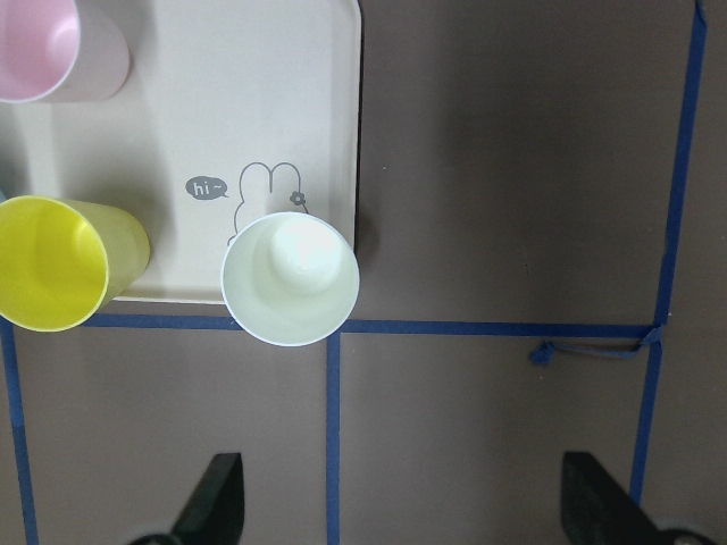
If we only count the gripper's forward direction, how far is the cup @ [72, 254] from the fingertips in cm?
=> 19.2 cm.
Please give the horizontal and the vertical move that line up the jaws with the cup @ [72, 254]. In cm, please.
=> Left 20.8 cm and up 4.9 cm.
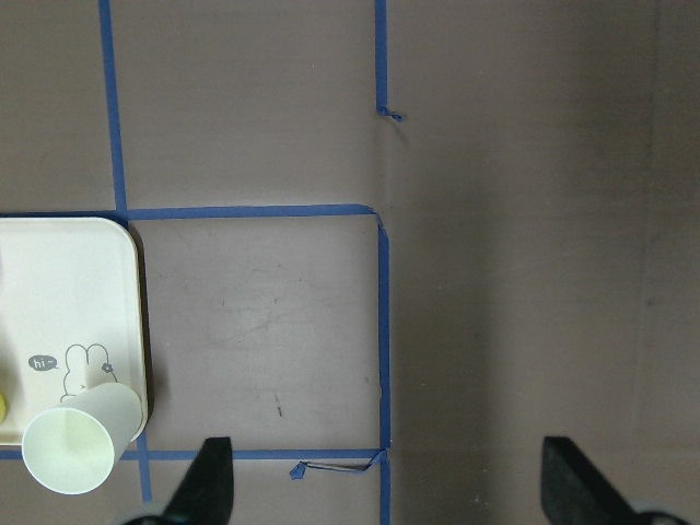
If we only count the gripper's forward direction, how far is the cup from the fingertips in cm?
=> 29.0 cm.
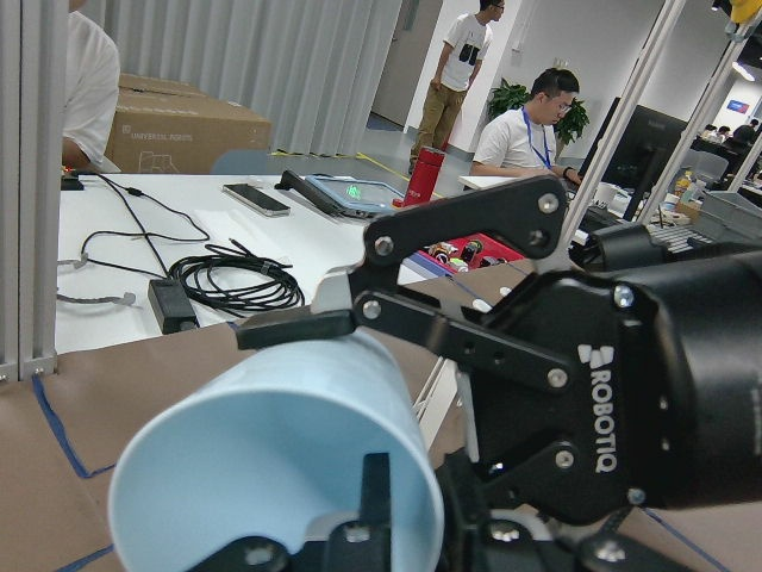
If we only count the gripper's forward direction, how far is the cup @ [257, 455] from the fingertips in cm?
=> 1.6 cm.
